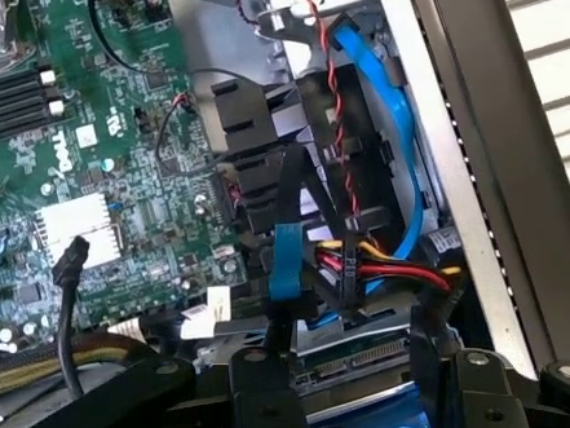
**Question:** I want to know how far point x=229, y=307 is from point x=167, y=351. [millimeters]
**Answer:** approx 44 millimeters

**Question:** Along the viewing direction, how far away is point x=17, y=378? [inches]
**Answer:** Maybe 10.1 inches.

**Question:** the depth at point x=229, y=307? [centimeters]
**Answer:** Somewhere near 27.5 centimeters.

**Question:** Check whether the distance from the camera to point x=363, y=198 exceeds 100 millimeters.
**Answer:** Yep

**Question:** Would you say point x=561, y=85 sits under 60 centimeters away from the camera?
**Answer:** Yep

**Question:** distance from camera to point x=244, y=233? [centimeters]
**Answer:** Roughly 34.7 centimeters from the viewpoint.

